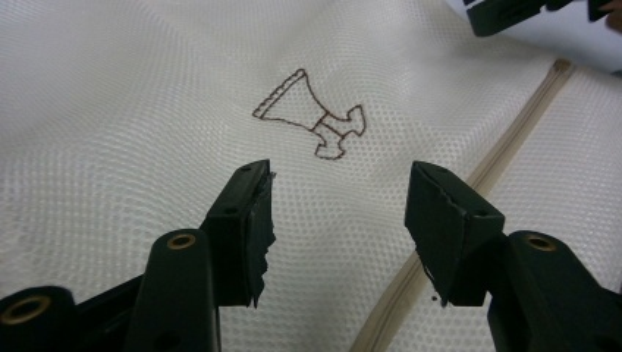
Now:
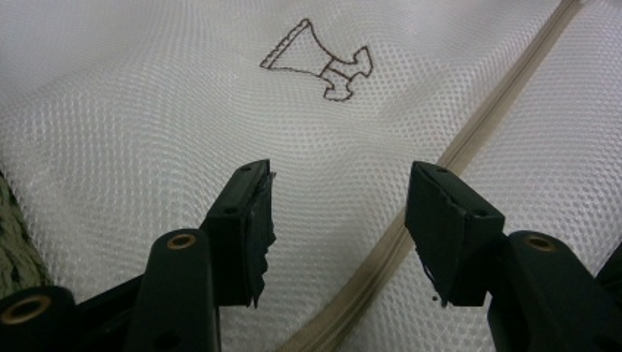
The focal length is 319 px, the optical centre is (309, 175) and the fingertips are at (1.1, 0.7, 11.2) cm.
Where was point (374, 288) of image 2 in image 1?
out of view
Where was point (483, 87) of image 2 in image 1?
[473, 157]
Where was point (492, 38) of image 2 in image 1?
[483, 107]
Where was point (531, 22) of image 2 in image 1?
[520, 93]
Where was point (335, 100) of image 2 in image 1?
[326, 158]
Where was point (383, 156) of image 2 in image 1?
[373, 224]
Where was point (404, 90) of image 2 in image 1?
[395, 153]
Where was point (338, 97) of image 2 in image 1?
[329, 155]
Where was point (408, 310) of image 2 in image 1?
out of view
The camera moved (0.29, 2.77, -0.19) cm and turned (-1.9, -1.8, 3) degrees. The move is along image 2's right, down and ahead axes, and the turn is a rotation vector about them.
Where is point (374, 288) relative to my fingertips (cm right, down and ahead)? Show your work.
Match in image 1: out of view, so can't triangulate
Depth ≈ 14.6 cm
Right of the camera = (x − centre x) × depth ÷ focal length = (374 − 309) × 14.6 ÷ 319 = 3.0 cm
Down from the camera = (y − centre y) × depth ÷ focal length = (288 − 175) × 14.6 ÷ 319 = 5.2 cm
From the fingertips = (right, down, depth) − fingertips = (3.0, 5.2, 14.6) − (1.1, 0.7, 11.2) = (1.9, 4.5, 3.4) cm
If I closed now, would that point be between the fingertips? no
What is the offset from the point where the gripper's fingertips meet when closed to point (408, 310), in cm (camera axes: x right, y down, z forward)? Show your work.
Match in image 1: out of view, so can't triangulate
Depth ≈ 14.0 cm
Right of the camera = (x − centre x) × depth ÷ focal length = (408 − 309) × 14.0 ÷ 319 = 4.3 cm
Down from the camera = (y − centre y) × depth ÷ focal length = (310 − 175) × 14.0 ÷ 319 = 5.9 cm
From the fingertips = (right, down, depth) − fingertips = (4.3, 5.9, 14.0) − (1.1, 0.7, 11.2) = (3.2, 5.2, 2.8) cm
If I closed now, would that point be between the fingertips? no
